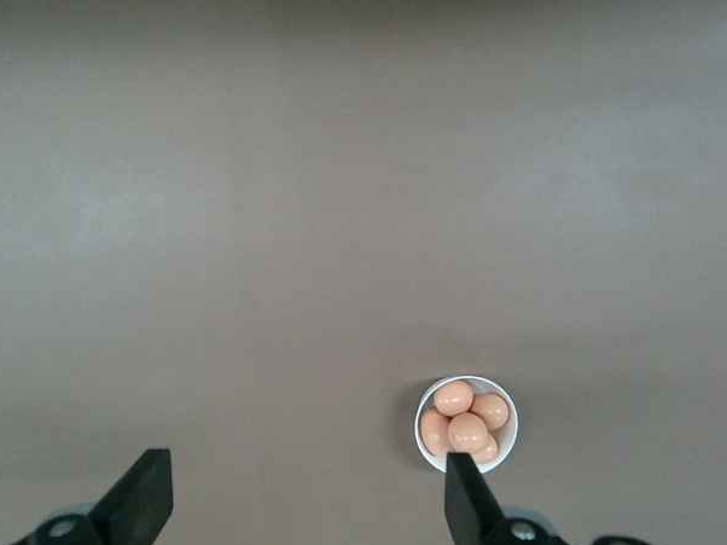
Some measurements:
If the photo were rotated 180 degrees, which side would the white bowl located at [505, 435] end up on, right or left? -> left
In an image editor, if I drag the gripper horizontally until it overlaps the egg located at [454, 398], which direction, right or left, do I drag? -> right
